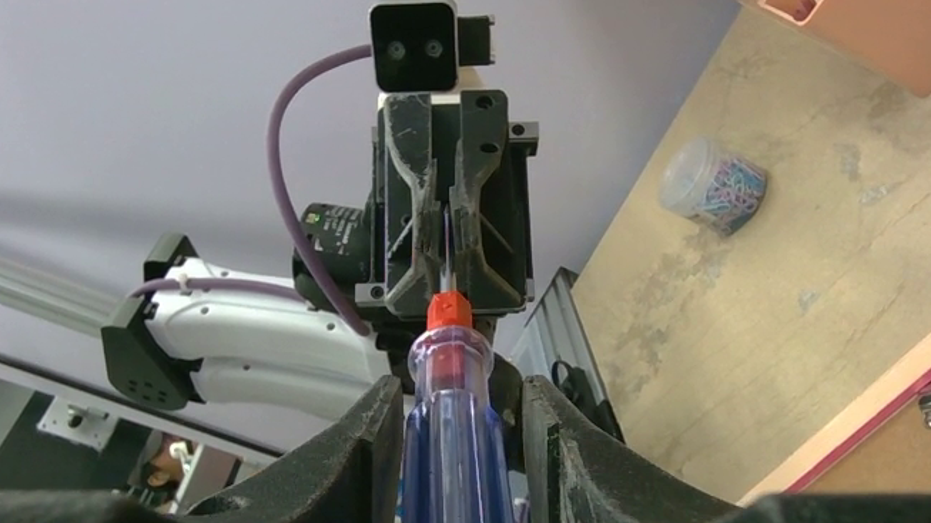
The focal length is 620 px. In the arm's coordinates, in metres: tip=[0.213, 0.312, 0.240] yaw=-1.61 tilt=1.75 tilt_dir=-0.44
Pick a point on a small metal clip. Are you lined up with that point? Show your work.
Small metal clip: at (930, 399)
Where the gripper would land, going straight down: (462, 386)
Gap right in the picture ≈ 0.025 m
Gap up in the picture ≈ 0.096 m (measured parallel to the ground, though from here the point appears below the landing spot)
Picture right, in the arm's axes = (cos(yaw), sin(yaw)) = (cos(-1.61), sin(-1.61)) = (-0.039, -0.999)
Picture up, in the arm's axes = (-sin(yaw), cos(yaw)) = (0.999, -0.039)
Move = gap right × picture right + gap up × picture up = 0.025 × (-0.039, -0.999) + 0.096 × (0.999, -0.039) = (0.095, -0.029) m
Goal = tip + move = (0.213, 0.312) + (0.095, -0.029) = (0.308, 0.283) m
Distance to move = √(0.095² + (-0.029)²) = 0.099 m
Lined up (within 0.02 m)? 0.099 ≥ 0.02, so no
